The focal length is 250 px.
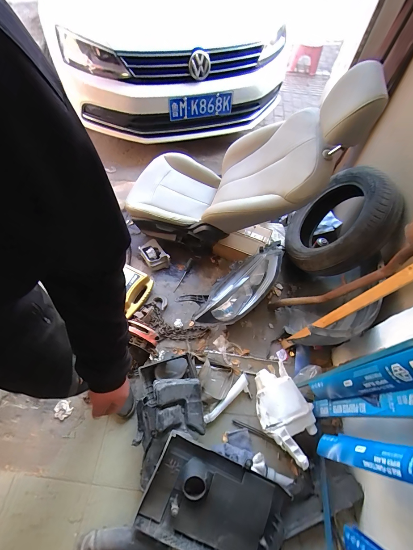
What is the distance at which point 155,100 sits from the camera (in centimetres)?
156.0

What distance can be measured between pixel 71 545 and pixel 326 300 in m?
1.360

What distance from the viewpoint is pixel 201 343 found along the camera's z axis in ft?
4.197

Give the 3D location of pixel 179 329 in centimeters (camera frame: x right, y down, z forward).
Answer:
(-14.1, 27.7, 129.8)

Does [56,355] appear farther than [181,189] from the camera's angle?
No

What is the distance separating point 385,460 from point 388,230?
0.856m

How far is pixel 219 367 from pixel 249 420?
0.251 m

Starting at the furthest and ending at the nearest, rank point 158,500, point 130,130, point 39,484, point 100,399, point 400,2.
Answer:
1. point 130,130
2. point 400,2
3. point 39,484
4. point 158,500
5. point 100,399

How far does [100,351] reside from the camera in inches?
18.91

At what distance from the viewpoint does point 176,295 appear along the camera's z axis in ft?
4.615

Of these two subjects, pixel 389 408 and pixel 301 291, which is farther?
pixel 301 291

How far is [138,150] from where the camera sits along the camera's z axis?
1734mm

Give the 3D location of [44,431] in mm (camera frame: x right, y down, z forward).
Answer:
(-687, 664, 1078)

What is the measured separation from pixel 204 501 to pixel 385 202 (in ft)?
4.344

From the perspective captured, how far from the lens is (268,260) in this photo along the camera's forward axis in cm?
135.1

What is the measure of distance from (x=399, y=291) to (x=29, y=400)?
1634 millimetres

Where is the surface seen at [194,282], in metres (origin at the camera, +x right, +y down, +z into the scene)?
(-0.068, 0.040, 1.451)

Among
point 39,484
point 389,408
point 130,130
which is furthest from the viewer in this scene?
point 130,130

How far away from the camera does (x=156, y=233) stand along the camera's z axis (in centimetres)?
144.5

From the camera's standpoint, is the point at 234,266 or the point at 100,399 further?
the point at 234,266

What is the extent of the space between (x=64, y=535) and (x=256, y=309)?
3.862 ft

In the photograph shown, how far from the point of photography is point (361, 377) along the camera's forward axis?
2.069ft

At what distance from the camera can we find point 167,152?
1.522 m
